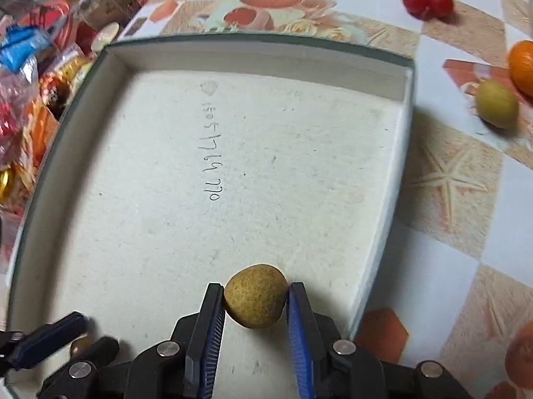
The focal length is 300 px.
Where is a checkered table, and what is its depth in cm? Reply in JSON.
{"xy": [501, 198], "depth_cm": 11.3}
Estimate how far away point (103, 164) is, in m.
0.186
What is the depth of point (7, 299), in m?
0.152
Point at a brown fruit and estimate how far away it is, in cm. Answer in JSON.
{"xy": [255, 295], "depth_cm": 10.7}
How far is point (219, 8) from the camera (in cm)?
19.1
